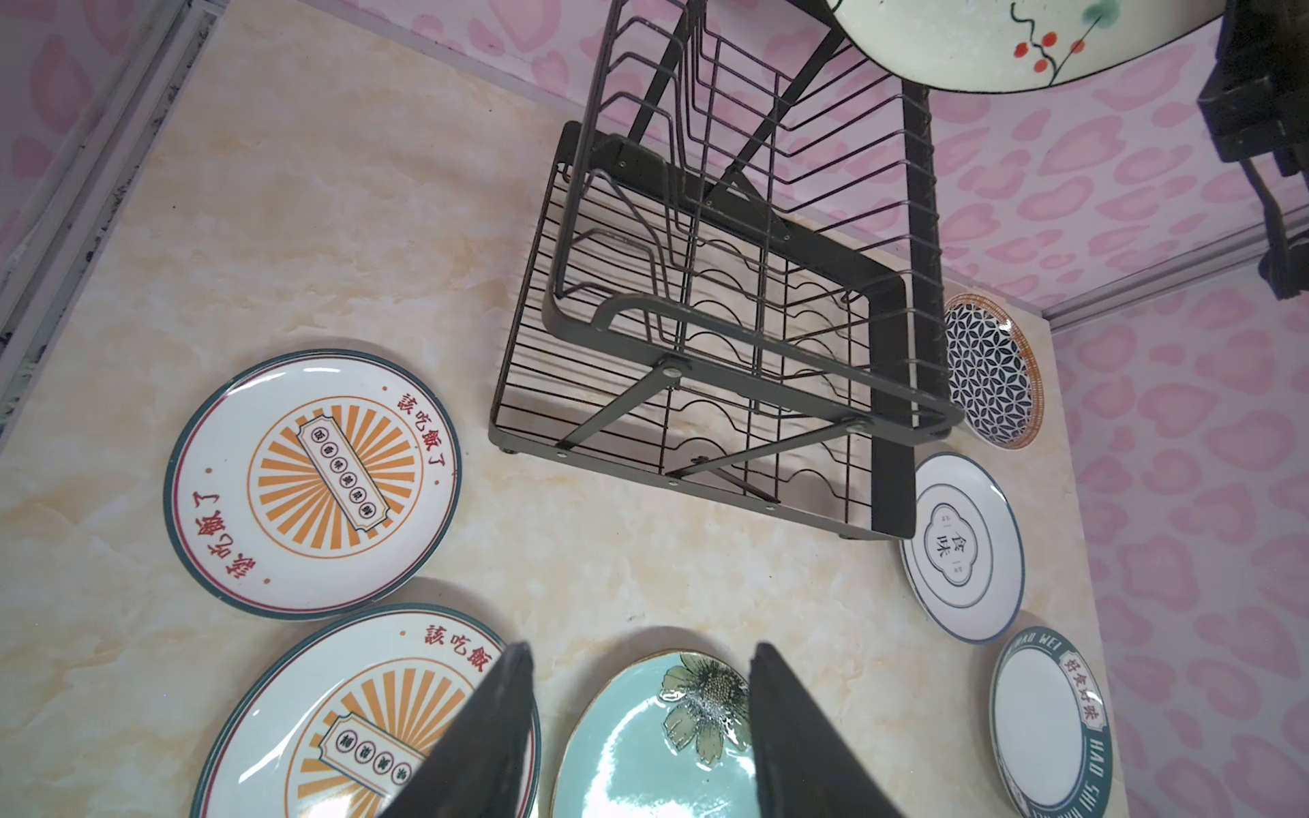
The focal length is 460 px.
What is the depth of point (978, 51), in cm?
24.0
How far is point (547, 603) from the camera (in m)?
0.376
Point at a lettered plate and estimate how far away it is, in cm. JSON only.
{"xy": [311, 484], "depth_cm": 33.2}
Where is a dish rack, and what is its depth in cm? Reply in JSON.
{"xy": [798, 302], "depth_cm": 52.3}
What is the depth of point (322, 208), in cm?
38.5
